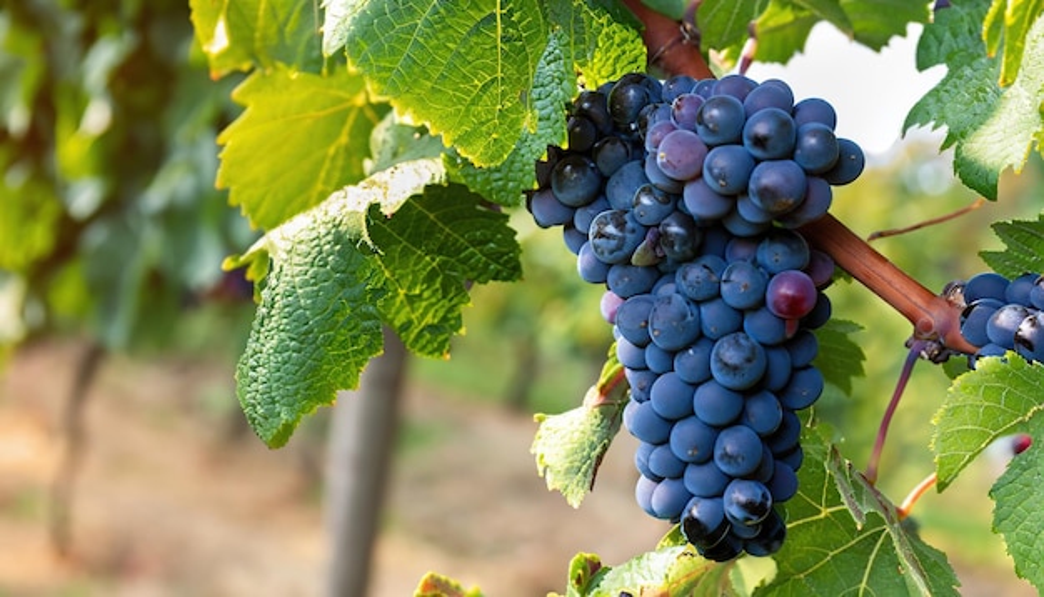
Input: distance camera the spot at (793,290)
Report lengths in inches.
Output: 21.0
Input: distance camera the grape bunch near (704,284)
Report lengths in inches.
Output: 21.5
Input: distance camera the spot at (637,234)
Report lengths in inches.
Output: 21.9
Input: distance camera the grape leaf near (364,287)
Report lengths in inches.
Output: 24.1
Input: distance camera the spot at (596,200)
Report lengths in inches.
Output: 22.9
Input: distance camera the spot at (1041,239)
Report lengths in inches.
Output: 23.3
